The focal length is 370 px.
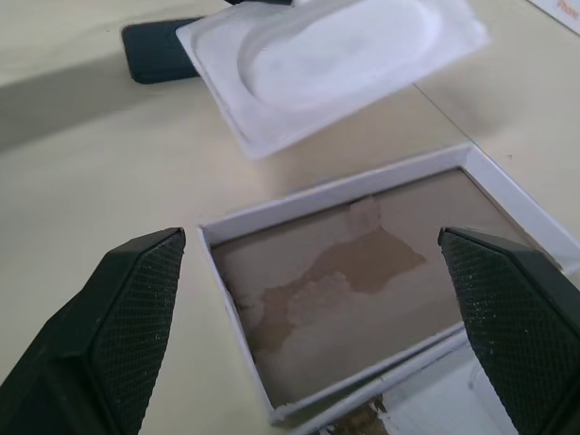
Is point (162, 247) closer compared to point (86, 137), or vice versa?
point (162, 247)

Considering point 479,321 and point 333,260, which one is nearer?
point 479,321

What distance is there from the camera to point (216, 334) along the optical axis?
177mm

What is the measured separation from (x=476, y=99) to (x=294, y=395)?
0.286m

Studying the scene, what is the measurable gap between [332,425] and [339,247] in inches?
3.63

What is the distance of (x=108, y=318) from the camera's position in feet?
0.197

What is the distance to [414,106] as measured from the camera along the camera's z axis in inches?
12.03

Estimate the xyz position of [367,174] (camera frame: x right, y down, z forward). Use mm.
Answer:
(48, -27, 233)

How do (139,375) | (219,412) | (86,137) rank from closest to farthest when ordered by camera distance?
(139,375), (219,412), (86,137)

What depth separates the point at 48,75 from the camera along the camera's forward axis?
0.303 metres

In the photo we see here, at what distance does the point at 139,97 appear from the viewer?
0.949 feet

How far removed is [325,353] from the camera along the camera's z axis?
6.84 inches

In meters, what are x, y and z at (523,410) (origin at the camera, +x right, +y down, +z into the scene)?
(0.043, 0.036, 0.069)

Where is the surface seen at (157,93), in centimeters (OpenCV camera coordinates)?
(-10.6, -9.9, 29.2)

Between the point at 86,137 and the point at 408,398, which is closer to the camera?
the point at 408,398

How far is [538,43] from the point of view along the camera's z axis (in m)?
0.392

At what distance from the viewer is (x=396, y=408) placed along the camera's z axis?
0.518ft

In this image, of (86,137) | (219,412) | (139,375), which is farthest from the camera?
(86,137)

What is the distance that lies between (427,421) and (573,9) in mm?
468

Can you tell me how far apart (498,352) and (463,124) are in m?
0.261

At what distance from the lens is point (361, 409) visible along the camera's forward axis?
0.513 ft

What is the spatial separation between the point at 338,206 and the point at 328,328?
78 mm

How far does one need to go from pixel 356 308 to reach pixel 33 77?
1.035 feet
